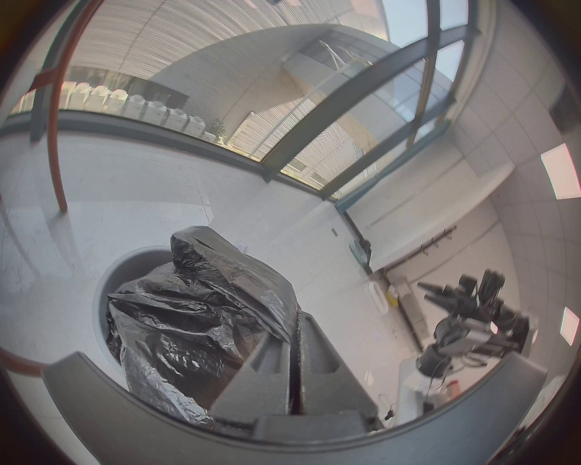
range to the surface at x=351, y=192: 2784 mm
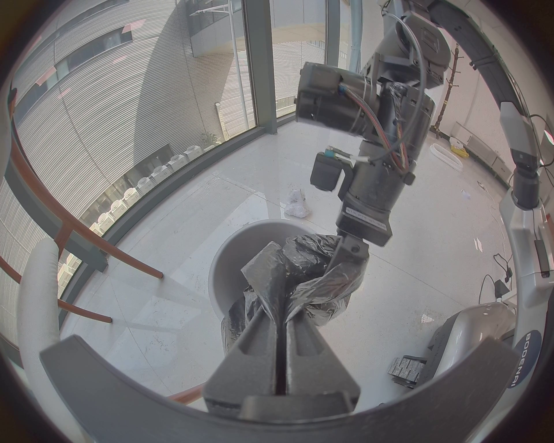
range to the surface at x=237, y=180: 776 mm
